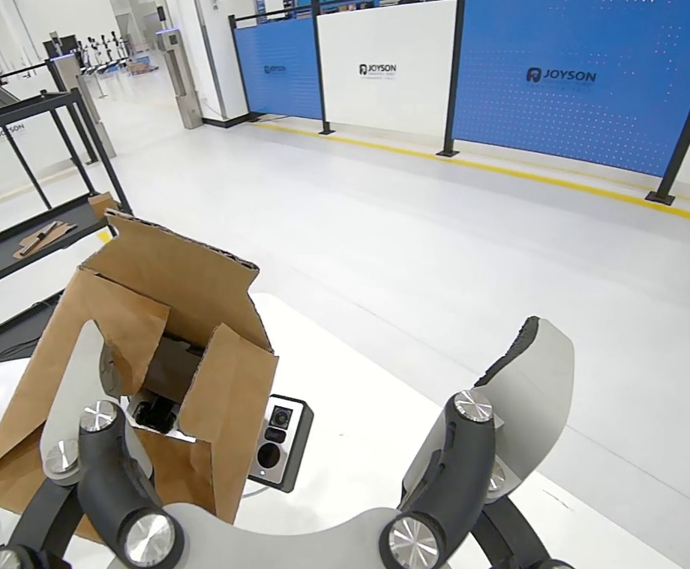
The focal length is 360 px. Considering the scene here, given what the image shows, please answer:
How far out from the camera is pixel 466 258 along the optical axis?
1.86 m

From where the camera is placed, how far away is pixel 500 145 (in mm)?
2686

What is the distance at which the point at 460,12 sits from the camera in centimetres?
244.3

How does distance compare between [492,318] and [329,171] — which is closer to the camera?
[492,318]

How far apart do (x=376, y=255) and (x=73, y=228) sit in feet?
4.39

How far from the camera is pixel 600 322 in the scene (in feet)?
4.92

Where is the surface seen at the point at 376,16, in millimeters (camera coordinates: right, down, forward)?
(225, -2040, 2797)

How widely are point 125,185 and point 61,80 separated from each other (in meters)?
1.19

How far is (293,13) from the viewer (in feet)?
11.35

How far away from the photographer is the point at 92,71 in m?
3.99

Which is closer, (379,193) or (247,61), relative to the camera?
(379,193)

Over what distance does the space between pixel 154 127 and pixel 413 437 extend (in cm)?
504.9

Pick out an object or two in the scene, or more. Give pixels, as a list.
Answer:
- carton (152, 301)

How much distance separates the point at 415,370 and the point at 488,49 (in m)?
2.25

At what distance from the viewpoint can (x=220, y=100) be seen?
3900mm

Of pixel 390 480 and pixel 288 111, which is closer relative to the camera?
pixel 390 480

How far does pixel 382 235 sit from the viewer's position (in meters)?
2.07

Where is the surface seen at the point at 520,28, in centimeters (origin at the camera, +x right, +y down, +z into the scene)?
(105.2, -153.8, 227.7)
